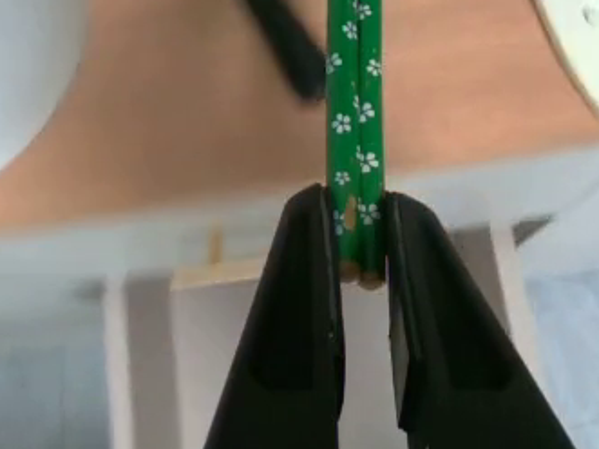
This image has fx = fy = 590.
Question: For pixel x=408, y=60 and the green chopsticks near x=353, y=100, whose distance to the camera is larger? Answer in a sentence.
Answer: From the camera's viewpoint, the farther of pixel x=408, y=60 and the green chopsticks near x=353, y=100 is pixel x=408, y=60.

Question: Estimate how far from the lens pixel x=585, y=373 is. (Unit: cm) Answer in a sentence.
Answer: The estimated depth of pixel x=585, y=373 from the camera is 96.6 cm.

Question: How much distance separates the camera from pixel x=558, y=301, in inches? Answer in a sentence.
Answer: Seen from the camera, pixel x=558, y=301 lies at a depth of 38.6 in.

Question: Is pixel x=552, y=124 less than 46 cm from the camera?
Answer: Yes

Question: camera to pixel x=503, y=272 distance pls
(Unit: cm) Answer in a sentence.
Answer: Along the camera's viewing axis, pixel x=503, y=272 is 45.2 cm out.

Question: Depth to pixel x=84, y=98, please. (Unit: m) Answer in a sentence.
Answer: Pixel x=84, y=98 has a depth from the camera of 0.278 m.

